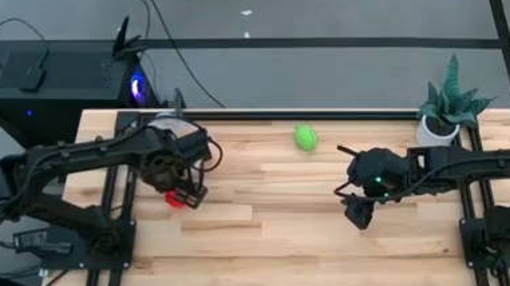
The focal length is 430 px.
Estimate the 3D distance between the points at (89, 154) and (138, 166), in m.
0.09
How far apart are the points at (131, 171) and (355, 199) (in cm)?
49.9
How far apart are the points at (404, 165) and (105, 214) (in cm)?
64.2
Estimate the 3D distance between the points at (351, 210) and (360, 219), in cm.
2.6
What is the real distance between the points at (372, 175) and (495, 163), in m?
0.20
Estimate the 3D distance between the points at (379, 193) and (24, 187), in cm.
61.4
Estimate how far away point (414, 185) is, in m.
0.73
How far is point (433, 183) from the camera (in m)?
0.72
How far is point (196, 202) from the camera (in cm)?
93.8
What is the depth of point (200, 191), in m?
0.95
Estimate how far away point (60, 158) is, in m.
0.69
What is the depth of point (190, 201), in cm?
93.7
